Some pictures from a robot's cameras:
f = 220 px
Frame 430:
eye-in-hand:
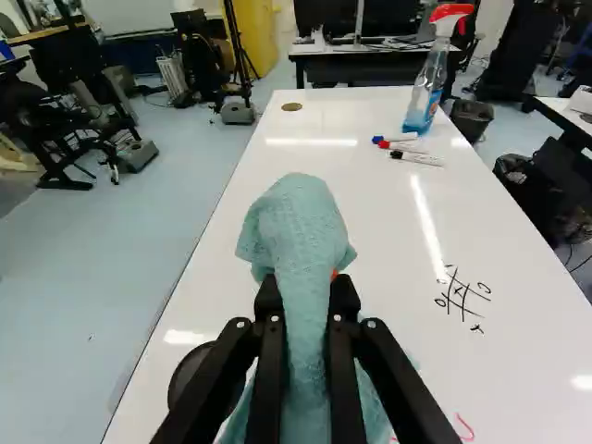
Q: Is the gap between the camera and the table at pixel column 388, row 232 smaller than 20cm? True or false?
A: False
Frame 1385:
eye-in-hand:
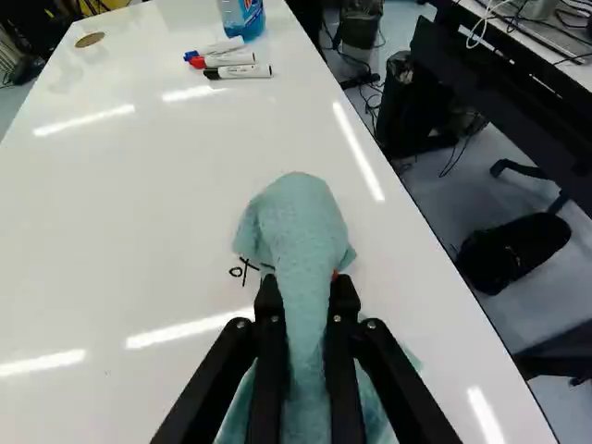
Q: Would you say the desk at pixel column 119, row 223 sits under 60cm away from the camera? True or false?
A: True
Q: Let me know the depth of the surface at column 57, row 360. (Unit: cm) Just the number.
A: 18.6
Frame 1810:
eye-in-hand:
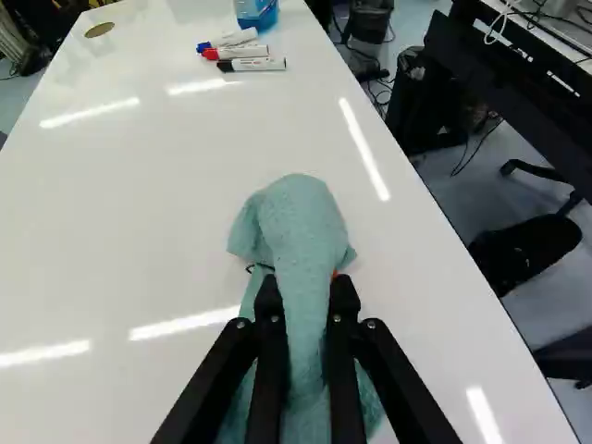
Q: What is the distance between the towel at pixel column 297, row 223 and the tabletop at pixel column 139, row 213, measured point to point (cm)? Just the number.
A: 21.4
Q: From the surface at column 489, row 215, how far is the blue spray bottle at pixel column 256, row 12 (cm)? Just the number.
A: 126.7
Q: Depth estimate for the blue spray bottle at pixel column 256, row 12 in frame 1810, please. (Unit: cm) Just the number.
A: 41.0
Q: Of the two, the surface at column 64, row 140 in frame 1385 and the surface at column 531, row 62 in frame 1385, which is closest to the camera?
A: surface at column 64, row 140 in frame 1385
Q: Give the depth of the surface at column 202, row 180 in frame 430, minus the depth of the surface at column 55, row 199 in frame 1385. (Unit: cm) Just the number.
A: 155.5
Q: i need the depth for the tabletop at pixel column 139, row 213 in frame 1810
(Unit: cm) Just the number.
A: 25.3
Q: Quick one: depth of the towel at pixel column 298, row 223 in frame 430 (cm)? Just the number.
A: 14.9
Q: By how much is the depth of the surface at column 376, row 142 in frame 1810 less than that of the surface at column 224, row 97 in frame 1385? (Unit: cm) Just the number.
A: 7.3
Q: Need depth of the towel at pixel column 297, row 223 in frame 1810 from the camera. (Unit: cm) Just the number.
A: 14.8
